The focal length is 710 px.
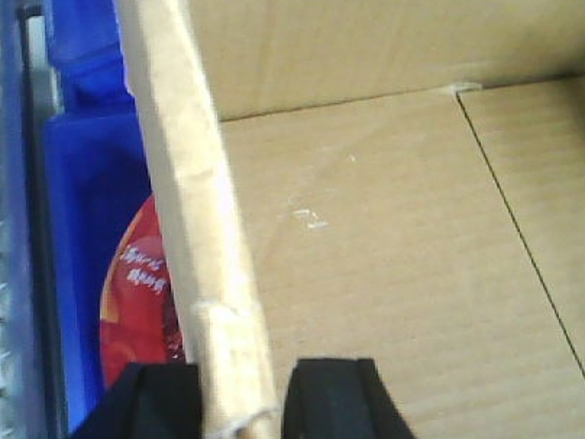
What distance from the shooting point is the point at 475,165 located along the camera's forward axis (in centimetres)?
34.6

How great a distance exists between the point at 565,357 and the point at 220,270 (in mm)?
244

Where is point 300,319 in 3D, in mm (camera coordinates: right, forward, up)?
(3, 317, -44)

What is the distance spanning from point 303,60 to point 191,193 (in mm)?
211

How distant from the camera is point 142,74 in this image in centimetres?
12.4

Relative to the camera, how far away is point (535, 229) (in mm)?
333

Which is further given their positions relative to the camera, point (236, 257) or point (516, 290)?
point (516, 290)

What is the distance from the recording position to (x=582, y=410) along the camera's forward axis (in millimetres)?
304

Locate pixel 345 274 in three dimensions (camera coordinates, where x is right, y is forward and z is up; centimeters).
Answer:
(2.2, 30.6, -2.3)

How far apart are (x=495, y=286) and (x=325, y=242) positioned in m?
0.074

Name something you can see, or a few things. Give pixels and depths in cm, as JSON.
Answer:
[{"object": "open brown corrugated cardboard carton", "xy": [413, 323], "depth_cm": 29.7}]

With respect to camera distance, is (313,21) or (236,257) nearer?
(236,257)

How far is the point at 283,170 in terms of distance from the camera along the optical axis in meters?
0.341

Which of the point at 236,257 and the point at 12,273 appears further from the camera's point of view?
the point at 12,273

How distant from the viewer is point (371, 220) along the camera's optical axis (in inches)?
12.54

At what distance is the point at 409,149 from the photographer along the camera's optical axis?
1.114 feet

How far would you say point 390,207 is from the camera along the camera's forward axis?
12.66 inches

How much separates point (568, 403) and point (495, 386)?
31 mm
